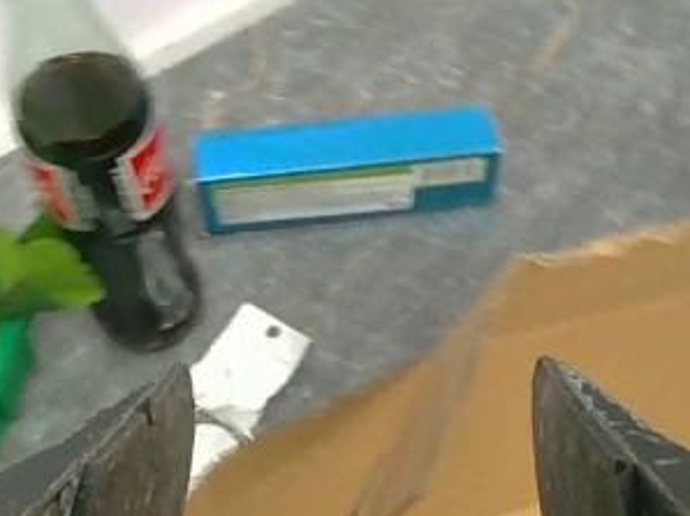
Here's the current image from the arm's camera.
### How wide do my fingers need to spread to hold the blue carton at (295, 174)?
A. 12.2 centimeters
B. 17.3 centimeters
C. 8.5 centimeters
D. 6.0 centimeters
D.

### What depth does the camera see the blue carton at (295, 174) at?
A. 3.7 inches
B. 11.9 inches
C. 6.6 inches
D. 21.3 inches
D.

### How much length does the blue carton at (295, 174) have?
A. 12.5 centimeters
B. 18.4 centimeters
B.

